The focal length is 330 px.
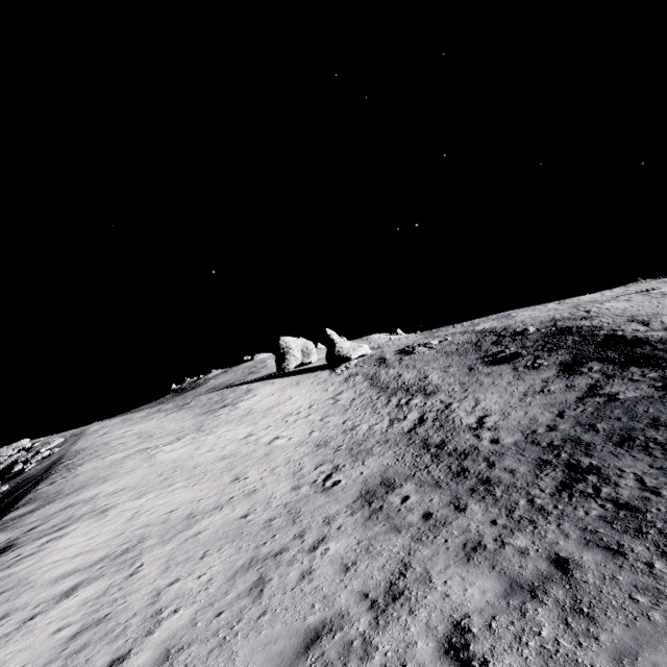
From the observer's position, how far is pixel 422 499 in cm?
1177

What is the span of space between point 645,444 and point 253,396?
1485 inches

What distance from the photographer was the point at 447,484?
12.7 metres

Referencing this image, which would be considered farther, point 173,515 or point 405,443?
point 405,443

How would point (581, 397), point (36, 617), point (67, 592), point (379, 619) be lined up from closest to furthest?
1. point (379, 619)
2. point (36, 617)
3. point (67, 592)
4. point (581, 397)

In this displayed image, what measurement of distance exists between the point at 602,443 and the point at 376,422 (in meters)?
15.3

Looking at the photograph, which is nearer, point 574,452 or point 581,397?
point 574,452

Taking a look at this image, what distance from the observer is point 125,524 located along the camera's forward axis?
14312 mm

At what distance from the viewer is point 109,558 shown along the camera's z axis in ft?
37.9

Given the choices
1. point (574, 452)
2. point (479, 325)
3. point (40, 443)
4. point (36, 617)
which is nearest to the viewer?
point (36, 617)

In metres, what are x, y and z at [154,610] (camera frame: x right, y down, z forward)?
(-4.41, 6.83, 8.23)

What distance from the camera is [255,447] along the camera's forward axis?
24.9 m

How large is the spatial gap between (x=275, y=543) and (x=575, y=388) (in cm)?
1949

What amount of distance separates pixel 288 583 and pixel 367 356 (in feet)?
143

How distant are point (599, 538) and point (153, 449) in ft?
93.7

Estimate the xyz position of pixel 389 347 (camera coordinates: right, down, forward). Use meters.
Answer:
(9.23, 2.33, 55.22)

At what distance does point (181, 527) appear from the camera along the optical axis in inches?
523

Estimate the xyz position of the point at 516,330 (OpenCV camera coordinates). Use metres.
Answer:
(22.01, -0.31, 40.12)

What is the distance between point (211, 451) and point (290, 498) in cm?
1238

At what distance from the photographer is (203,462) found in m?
22.8

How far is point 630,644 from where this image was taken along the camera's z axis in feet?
15.4

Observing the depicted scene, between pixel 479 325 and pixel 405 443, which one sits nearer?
pixel 405 443

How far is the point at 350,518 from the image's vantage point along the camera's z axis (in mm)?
11609
